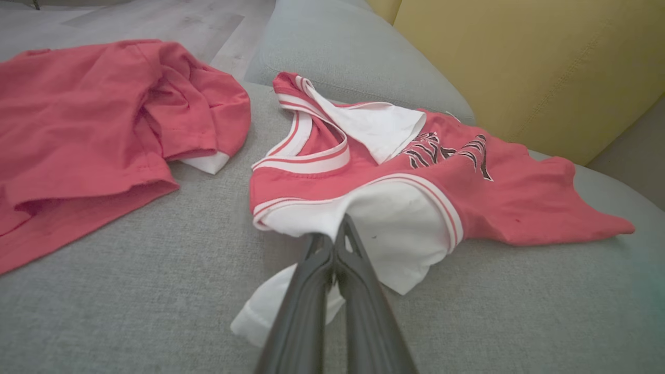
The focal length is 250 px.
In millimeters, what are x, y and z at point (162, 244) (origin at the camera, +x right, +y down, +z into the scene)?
(-101, 28, 149)

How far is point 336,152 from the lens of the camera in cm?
23.2

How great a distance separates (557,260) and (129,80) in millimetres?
381

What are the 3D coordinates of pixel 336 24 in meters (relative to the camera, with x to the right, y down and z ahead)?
(0.013, -0.520, 0.747)

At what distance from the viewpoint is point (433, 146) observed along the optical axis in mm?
282

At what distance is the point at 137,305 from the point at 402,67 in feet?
2.242

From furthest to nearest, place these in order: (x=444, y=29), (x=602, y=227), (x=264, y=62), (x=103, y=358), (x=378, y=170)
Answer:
(x=444, y=29), (x=264, y=62), (x=602, y=227), (x=378, y=170), (x=103, y=358)

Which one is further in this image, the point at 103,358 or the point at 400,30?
the point at 400,30

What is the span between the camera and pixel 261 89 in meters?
0.330

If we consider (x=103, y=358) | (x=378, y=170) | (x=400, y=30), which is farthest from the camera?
(x=400, y=30)

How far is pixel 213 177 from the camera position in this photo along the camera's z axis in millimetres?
193

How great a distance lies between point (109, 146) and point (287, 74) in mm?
183

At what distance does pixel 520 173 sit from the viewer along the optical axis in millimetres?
301

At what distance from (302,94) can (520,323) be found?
282 mm

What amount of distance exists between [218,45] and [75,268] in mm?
1583

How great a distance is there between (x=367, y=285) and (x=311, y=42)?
25.43 inches

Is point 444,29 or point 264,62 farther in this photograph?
point 444,29

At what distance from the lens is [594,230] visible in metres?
0.262

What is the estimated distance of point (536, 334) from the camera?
17.1 centimetres

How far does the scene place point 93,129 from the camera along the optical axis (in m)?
0.173

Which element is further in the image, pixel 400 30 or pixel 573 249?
pixel 400 30

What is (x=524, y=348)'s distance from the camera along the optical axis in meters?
0.163

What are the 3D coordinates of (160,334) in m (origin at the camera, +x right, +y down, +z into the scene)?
(-0.084, 0.067, 0.121)
